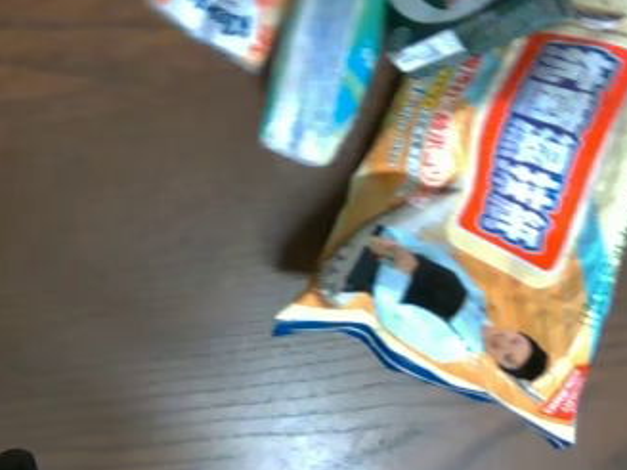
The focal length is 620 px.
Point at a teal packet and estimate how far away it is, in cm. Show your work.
Position in the image: (325, 64)
Edge pixels: (281, 41), (374, 71)
Span in pixels = √((374 - 281)² + (71 - 41)²) = 98 px
Actual span ≈ 3.5 cm
Depth = focal length × actual span / span in pixels = 620 × 3.5 / 98 = 22.1 cm
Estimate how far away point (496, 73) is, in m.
0.226
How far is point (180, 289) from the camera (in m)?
0.282
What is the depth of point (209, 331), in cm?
28.7
